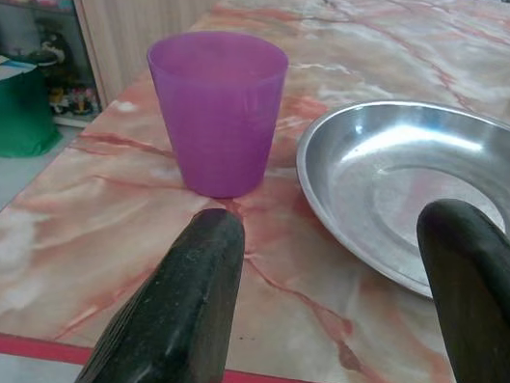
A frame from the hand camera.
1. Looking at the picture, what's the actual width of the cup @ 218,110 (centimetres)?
6.2
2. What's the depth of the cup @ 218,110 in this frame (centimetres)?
19.7
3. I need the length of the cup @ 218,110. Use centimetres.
10.0
